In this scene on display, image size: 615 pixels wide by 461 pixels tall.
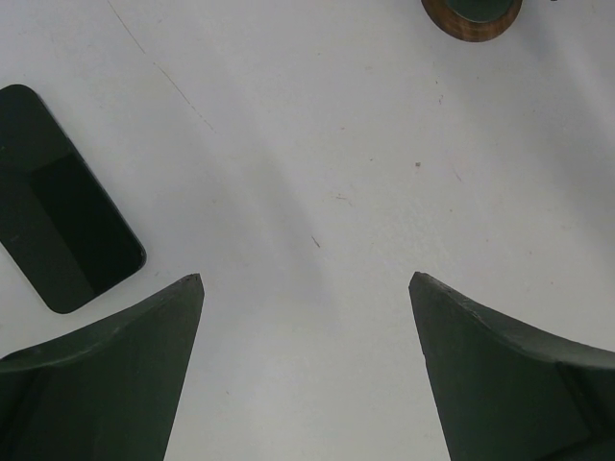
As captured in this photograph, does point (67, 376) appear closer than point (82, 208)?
Yes

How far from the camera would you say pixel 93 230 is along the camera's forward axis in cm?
25.4

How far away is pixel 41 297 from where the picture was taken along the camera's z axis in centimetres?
24.7

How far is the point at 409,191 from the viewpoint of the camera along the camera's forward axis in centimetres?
30.0

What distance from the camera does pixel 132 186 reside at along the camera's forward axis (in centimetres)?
26.4

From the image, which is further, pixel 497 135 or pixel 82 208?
pixel 497 135

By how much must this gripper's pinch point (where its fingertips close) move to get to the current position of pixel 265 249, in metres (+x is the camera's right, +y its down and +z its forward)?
(-0.031, -0.006, 0.129)

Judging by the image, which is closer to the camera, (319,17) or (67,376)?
(67,376)

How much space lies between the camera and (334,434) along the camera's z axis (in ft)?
0.919

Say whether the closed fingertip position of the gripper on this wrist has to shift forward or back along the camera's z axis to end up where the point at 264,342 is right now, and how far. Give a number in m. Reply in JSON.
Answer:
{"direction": "forward", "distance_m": 0.125}

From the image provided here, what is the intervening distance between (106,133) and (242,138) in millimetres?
95

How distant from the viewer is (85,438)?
0.240ft

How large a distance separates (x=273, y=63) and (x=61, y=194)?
178mm

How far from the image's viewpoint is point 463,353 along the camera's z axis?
3.89 inches

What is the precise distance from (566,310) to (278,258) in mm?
252

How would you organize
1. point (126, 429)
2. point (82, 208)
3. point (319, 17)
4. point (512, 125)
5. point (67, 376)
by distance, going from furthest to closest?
1. point (512, 125)
2. point (319, 17)
3. point (82, 208)
4. point (126, 429)
5. point (67, 376)

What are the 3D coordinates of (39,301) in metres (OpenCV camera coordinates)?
(-0.183, 0.046, 0.250)

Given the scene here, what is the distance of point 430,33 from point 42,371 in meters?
0.345

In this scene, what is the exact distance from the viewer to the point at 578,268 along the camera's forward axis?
12.77 inches

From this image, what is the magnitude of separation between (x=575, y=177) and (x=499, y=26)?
14.7cm

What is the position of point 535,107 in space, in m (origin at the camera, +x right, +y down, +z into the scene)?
(0.196, -0.110, 0.324)

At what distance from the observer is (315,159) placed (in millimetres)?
288

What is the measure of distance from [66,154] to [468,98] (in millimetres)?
310

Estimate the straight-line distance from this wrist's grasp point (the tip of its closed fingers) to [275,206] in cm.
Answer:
13.9

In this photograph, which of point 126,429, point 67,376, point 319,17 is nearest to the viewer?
point 67,376

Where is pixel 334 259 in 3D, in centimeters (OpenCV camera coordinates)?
(1.8, 2.0, 28.7)

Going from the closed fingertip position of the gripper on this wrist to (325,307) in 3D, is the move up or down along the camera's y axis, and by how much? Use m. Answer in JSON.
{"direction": "down", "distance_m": 0.038}
